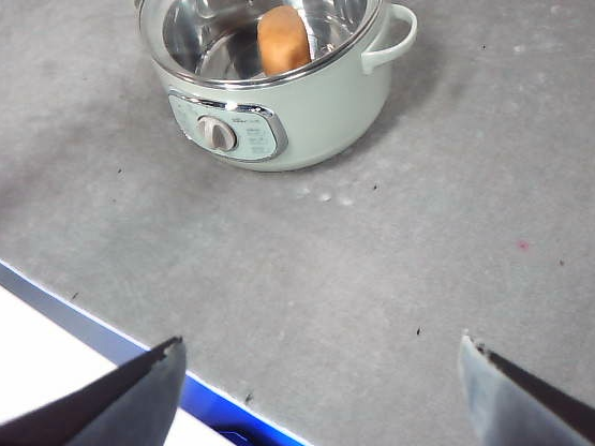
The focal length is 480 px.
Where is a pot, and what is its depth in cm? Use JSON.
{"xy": [287, 120], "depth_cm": 44.5}
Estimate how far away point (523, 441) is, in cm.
10.1
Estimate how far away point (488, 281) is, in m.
0.45
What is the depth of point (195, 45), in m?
0.50
